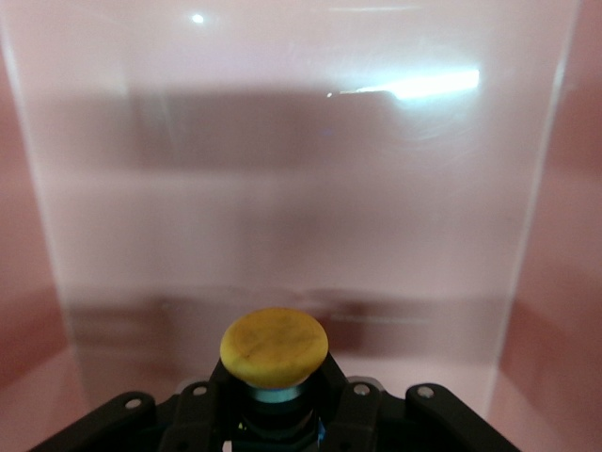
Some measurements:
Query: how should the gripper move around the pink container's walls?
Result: move slowly and keep the black arms clear of the walls so they don't bump or scrape them.
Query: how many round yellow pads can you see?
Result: there's just one round yellow pad.
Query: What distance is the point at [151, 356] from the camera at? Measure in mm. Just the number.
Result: 197
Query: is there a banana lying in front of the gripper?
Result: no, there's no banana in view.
